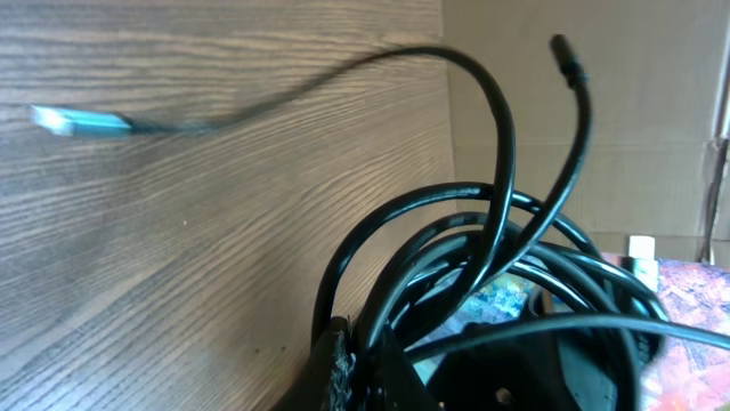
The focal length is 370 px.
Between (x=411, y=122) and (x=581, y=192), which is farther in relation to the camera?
(x=581, y=192)

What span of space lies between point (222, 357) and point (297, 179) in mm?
187

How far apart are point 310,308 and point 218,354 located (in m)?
0.123

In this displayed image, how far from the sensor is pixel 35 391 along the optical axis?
0.730 feet

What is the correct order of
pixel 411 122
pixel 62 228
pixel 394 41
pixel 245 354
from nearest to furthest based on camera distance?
pixel 62 228 → pixel 245 354 → pixel 394 41 → pixel 411 122

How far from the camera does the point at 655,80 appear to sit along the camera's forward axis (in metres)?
0.594

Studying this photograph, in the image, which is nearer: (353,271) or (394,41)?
(353,271)

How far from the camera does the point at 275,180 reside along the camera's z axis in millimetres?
376

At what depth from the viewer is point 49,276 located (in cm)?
22.4

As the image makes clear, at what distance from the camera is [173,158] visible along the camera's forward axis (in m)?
0.286

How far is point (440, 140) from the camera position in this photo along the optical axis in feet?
2.432

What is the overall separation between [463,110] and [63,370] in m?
0.725

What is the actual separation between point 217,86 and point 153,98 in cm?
5.8

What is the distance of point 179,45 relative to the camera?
285mm

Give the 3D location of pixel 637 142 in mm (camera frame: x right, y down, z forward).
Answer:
(468, -111, 634)

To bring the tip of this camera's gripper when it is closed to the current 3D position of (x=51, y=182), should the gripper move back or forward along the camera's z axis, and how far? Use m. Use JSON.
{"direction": "forward", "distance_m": 0.128}

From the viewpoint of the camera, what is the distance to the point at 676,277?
2.289ft

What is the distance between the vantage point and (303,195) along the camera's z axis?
41.2cm

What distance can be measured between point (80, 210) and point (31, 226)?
0.085ft

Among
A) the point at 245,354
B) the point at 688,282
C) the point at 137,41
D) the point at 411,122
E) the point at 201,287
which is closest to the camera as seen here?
the point at 137,41

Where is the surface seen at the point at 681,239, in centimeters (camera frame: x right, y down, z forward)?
(56.0, 5.8, 65.2)

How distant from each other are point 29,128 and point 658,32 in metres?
0.778

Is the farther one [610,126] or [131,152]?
[610,126]

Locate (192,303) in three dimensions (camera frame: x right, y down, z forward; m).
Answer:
(-0.144, 0.080, 0.305)

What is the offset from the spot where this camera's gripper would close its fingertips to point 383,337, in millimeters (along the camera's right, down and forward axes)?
(5, -5, -15)

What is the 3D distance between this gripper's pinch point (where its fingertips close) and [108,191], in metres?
0.236

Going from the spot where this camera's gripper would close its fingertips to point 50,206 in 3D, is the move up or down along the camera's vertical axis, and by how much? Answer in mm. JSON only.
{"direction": "up", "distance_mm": 34}
